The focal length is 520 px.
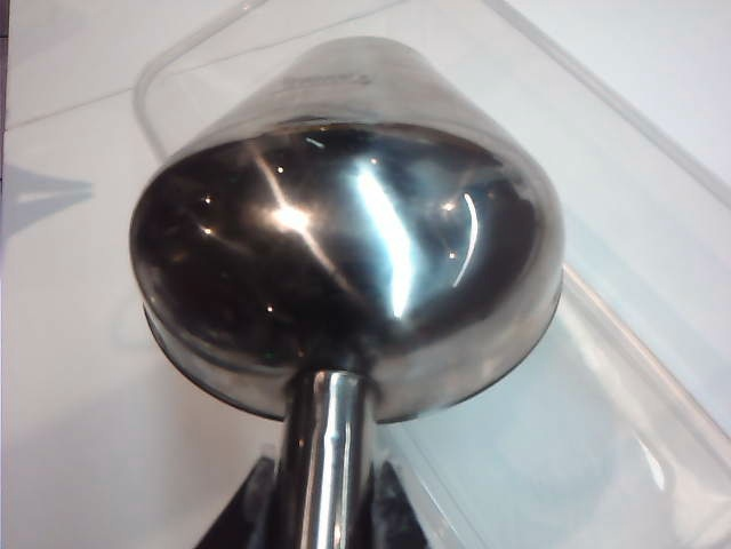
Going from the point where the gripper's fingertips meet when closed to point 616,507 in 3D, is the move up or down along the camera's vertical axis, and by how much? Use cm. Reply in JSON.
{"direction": "down", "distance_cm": 6.1}

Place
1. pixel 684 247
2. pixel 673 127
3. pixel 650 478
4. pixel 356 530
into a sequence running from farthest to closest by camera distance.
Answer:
pixel 673 127, pixel 684 247, pixel 650 478, pixel 356 530

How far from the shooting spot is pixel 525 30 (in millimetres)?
321

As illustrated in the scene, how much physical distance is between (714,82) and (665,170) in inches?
2.52

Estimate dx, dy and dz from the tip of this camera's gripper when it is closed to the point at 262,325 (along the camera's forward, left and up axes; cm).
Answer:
(-0.6, 1.0, 2.8)

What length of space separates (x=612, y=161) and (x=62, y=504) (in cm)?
33.3

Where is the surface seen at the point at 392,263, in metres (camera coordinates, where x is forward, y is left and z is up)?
(0.090, -0.004, 0.002)

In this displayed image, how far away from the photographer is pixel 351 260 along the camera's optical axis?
88 mm

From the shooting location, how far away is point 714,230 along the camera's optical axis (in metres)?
0.257

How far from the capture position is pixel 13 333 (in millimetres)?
300

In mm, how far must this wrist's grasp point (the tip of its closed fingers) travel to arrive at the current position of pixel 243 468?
173

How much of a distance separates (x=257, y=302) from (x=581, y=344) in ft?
0.654

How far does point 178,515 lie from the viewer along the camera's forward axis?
24.7 cm

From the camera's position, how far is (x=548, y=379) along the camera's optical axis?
0.243m

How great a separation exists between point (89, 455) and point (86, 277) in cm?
10.2

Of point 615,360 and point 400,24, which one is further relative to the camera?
point 400,24

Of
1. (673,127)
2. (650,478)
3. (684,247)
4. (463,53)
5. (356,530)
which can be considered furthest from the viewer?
(463,53)

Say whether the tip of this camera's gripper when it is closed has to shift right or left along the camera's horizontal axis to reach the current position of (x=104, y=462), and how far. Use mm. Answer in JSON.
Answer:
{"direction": "left", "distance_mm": 126}

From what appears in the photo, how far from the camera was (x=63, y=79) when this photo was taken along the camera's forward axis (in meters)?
0.371

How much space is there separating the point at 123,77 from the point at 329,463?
1.191 feet

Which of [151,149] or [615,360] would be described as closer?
[615,360]

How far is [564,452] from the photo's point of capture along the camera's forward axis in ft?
0.756

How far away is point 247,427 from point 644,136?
0.258 m

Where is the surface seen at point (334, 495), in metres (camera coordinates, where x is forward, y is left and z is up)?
(0.083, 0.006, -0.035)

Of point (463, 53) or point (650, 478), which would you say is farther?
point (463, 53)

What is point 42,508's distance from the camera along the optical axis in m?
0.259

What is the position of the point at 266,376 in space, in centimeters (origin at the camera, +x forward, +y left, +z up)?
(9.5, 1.9, -1.9)
